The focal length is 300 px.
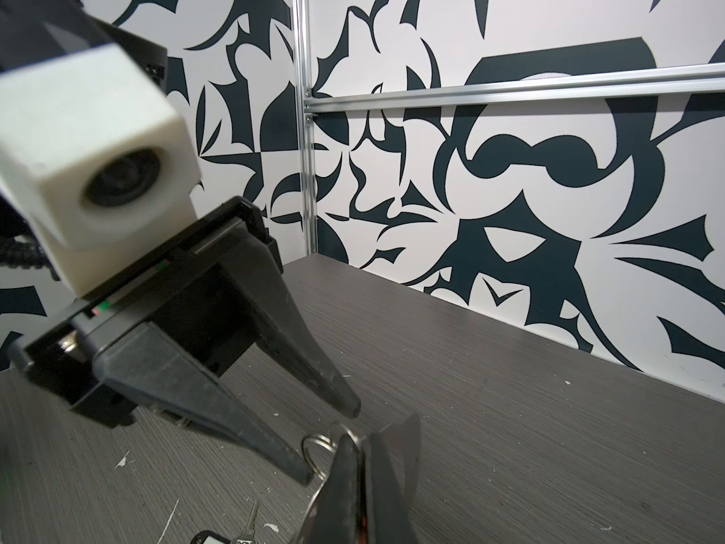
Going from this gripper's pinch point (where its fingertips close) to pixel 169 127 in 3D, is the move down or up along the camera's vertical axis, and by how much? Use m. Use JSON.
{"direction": "up", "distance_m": 0.081}

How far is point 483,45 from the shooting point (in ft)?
1.787

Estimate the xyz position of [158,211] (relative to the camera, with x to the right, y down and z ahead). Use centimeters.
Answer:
(-5.6, -1.6, 8.5)

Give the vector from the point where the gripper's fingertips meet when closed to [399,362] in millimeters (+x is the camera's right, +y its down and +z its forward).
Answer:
(61, 93, 422)

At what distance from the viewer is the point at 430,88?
0.628 metres

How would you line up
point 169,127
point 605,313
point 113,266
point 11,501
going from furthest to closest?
point 605,313 > point 11,501 > point 113,266 > point 169,127

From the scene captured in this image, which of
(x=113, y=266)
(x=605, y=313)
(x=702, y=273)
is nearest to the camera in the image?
(x=113, y=266)

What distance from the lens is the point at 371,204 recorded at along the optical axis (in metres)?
0.809

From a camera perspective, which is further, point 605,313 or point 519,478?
point 605,313

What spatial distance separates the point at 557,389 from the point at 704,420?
0.185 metres

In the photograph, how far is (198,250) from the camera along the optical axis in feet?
0.436

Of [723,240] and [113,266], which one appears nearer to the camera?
[113,266]

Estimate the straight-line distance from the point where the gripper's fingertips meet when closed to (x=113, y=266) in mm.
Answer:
113

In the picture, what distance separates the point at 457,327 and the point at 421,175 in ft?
1.079

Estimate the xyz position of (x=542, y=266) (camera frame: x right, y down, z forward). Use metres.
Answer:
(0.346, -0.010, 0.580)

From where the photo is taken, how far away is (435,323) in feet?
2.052

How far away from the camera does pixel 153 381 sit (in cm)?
9.9

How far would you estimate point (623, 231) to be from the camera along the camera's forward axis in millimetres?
491

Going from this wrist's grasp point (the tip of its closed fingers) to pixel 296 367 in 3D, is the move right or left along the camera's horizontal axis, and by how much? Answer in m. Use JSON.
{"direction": "left", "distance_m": 0.030}

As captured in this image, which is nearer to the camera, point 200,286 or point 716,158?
point 200,286

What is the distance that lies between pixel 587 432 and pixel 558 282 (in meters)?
0.259

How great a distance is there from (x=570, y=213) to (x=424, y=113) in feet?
1.129

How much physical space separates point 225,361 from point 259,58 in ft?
2.571

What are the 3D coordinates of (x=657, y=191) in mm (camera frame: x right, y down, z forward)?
(444, -113, 453)

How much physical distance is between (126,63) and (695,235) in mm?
656

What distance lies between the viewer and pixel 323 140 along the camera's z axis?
86.7 cm

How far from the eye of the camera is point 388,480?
2.88 inches
